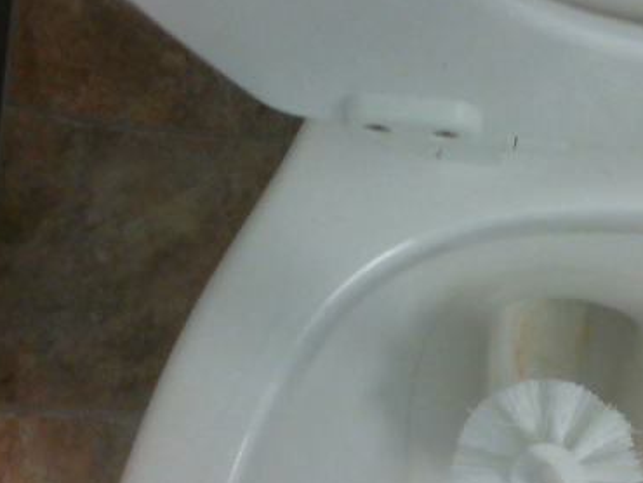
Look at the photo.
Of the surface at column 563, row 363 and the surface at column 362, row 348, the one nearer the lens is the surface at column 362, row 348.
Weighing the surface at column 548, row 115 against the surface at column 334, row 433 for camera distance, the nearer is the surface at column 548, row 115.
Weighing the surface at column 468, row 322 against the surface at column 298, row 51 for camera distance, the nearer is the surface at column 298, row 51.
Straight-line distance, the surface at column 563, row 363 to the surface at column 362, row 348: 0.19 m.
